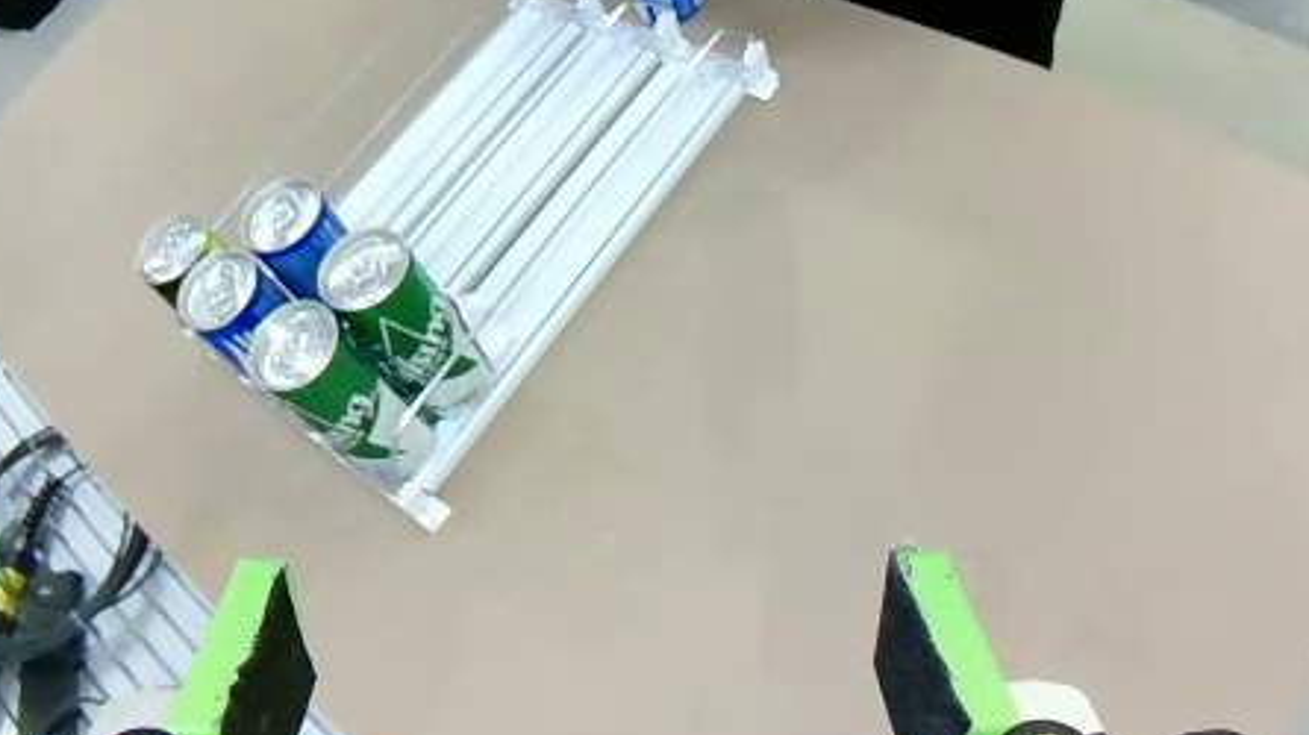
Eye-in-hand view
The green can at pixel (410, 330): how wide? 5.4 centimeters, roughly.
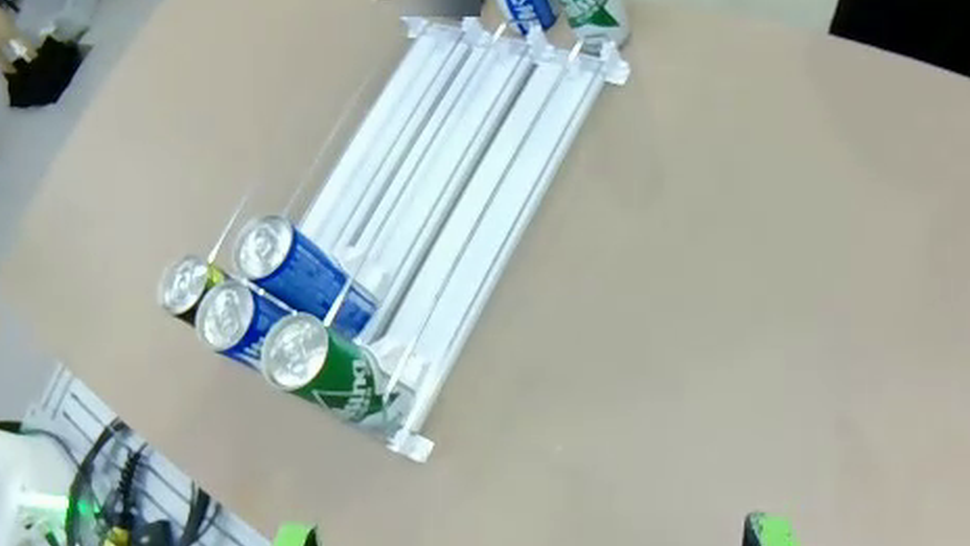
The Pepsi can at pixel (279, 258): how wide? 4.7 centimeters, roughly.
